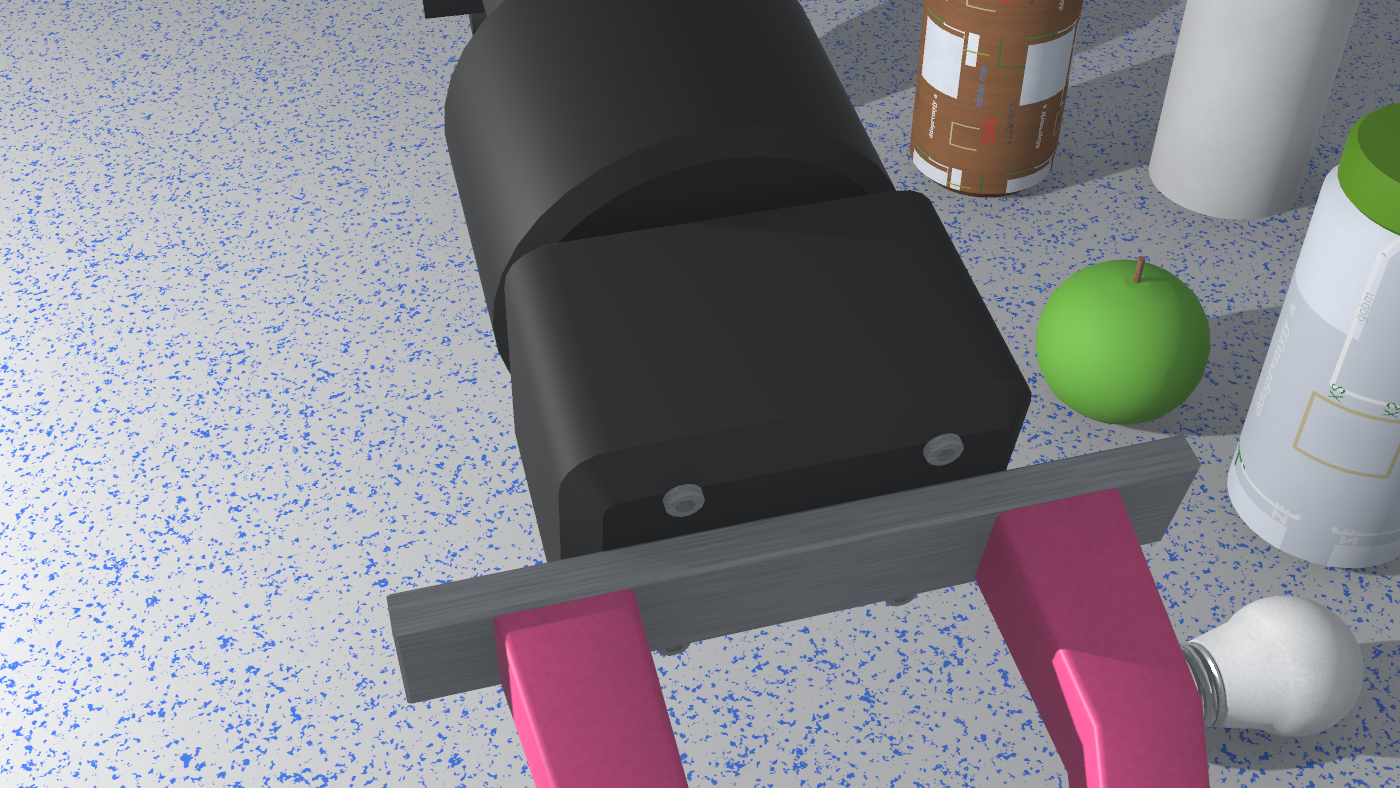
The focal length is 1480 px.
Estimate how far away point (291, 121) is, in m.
0.712
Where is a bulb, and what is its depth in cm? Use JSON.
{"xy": [1277, 668], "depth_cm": 42.3}
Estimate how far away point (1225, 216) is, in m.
0.644
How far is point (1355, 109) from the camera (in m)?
0.710
